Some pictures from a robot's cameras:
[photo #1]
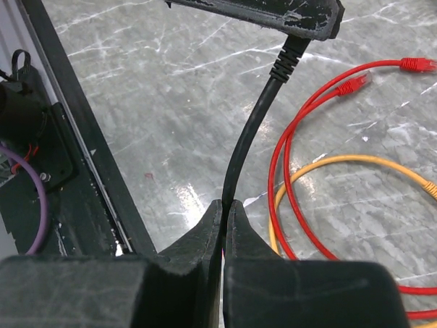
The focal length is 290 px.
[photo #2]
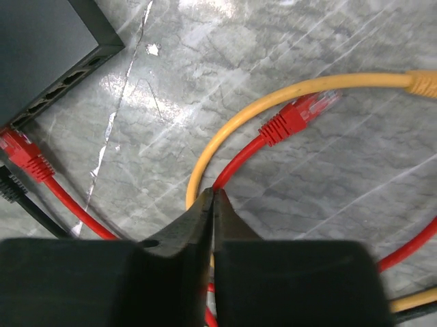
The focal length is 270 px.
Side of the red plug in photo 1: right.
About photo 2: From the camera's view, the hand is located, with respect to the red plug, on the right.
